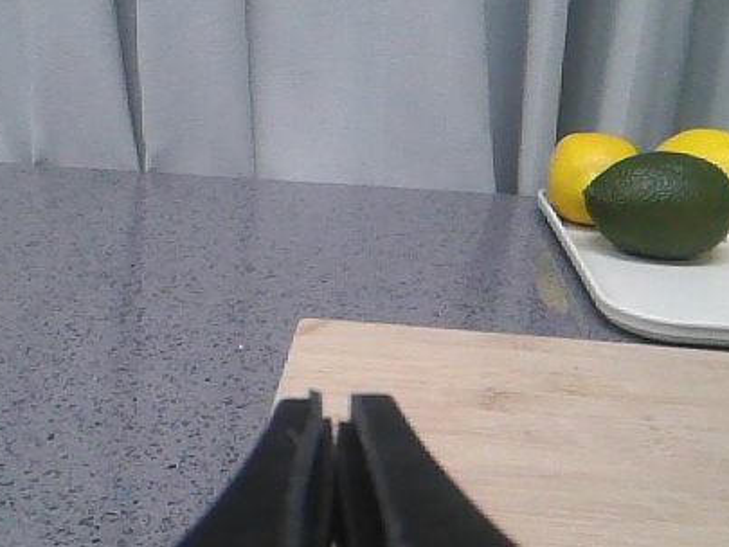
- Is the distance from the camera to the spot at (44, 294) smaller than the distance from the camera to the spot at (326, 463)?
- no
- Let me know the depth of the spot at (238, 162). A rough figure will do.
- 687 mm
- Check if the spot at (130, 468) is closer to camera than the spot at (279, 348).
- yes
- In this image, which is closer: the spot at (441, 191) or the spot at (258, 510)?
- the spot at (258, 510)
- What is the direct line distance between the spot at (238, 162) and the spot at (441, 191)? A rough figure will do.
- 161 mm
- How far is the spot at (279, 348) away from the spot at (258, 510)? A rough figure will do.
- 311 mm
